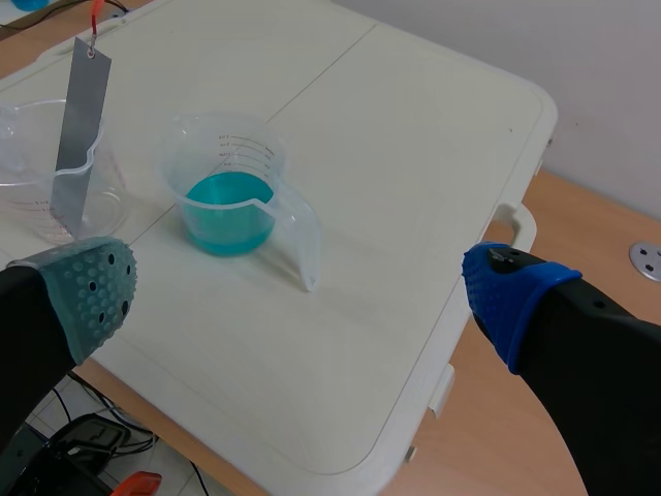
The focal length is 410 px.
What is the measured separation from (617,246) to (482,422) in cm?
40.2

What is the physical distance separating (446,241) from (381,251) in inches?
2.60

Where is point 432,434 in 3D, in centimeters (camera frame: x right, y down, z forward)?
(11.3, 22.2, 47.2)

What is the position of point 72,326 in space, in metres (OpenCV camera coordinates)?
(-0.059, 0.018, 0.090)

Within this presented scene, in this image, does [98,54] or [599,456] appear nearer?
[599,456]

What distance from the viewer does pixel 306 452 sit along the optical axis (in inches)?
11.04

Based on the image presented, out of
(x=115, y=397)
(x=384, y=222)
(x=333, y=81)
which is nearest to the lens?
(x=115, y=397)

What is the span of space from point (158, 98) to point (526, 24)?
52.8 cm

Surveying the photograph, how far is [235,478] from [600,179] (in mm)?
733

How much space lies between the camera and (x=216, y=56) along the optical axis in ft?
1.630

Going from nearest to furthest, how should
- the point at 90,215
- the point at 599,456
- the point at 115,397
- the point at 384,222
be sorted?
the point at 599,456
the point at 115,397
the point at 90,215
the point at 384,222

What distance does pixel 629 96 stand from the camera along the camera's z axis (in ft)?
1.908

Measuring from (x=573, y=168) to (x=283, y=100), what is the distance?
544 mm

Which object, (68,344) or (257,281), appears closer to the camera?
(68,344)

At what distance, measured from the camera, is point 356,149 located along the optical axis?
1.436 feet

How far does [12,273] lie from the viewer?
0.260 ft

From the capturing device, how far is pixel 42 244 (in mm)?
340

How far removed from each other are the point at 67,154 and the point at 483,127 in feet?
1.395

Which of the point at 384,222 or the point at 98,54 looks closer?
the point at 98,54

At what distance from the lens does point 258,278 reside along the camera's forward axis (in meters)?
0.346

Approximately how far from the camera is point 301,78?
49.1cm

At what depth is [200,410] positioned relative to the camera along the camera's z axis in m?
0.287

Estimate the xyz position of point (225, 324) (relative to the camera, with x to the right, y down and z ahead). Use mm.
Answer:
(-88, 63, 321)
